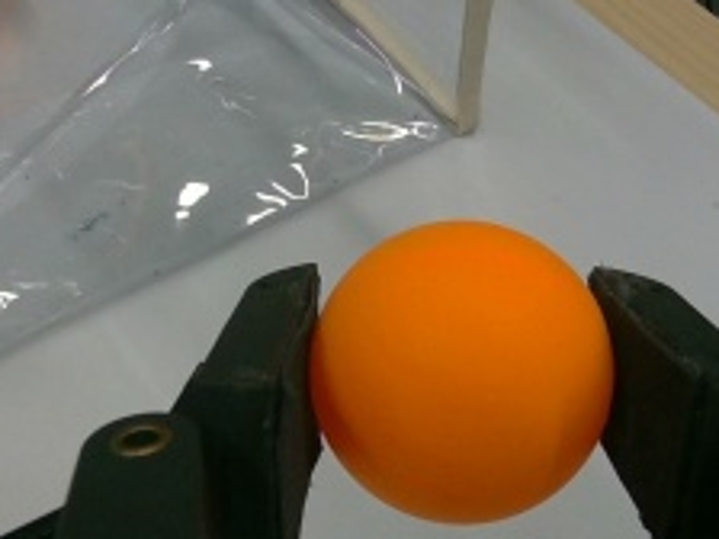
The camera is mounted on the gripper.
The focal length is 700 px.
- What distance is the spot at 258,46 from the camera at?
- ~328 mm
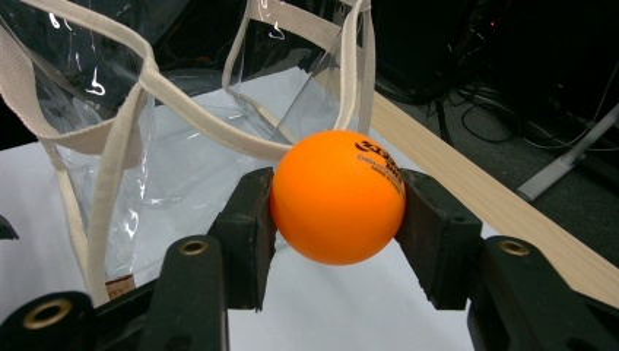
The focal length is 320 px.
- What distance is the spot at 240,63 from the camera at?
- ~378 mm
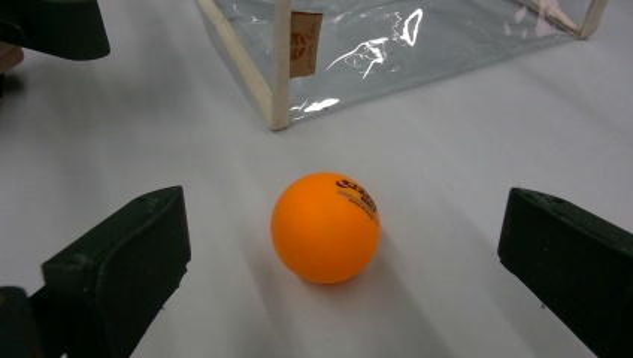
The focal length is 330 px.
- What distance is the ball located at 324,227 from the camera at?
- ~102 mm
